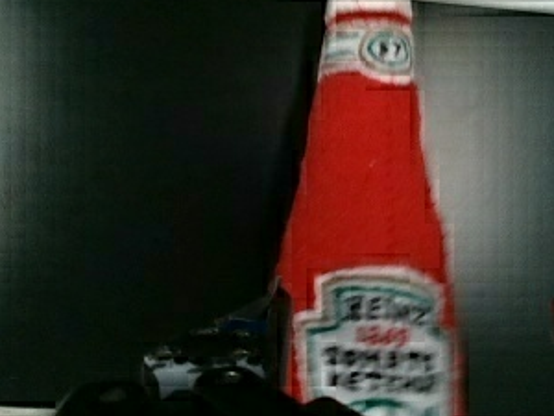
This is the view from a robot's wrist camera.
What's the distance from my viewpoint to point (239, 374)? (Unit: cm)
It's about 11 cm away.
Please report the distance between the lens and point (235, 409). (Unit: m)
It's 0.09 m away.
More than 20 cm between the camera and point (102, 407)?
no
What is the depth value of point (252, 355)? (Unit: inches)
Around 4 in.
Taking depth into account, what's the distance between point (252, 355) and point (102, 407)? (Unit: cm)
Looks like 3 cm.
